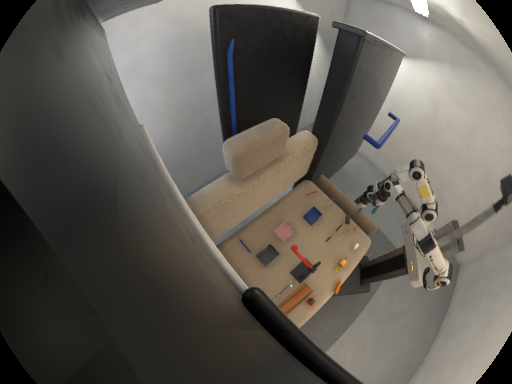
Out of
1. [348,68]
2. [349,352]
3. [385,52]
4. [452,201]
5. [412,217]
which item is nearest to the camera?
[412,217]

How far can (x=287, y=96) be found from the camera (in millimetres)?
971

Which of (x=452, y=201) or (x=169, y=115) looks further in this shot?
(x=452, y=201)

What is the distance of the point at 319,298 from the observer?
0.892 meters

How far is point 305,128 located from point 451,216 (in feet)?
10.110

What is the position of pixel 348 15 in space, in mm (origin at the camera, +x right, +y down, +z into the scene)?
(1295, -2471, 1303)

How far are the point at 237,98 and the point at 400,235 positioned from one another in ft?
8.771

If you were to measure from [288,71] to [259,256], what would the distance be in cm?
110.7

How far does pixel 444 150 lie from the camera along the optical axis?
1.348 metres

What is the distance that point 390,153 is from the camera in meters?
2.193

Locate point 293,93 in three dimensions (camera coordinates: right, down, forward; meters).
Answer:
(0.239, -0.628, 0.983)

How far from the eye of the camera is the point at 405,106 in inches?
62.43

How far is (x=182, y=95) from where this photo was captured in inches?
48.08

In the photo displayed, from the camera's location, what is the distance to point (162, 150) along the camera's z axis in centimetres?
147.0

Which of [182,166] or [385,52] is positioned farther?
[182,166]

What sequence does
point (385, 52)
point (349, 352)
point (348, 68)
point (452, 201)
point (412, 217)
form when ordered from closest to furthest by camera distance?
point (412, 217), point (348, 68), point (385, 52), point (349, 352), point (452, 201)

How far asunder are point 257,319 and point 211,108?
67.80 inches

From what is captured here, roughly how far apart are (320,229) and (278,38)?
1172 mm

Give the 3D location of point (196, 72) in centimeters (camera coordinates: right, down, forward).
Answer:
(-48.4, -97.1, 114.2)

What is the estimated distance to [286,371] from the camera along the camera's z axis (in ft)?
0.150

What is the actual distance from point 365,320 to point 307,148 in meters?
1.979

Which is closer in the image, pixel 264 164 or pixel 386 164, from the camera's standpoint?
pixel 264 164

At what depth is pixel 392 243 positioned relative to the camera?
71.71 inches
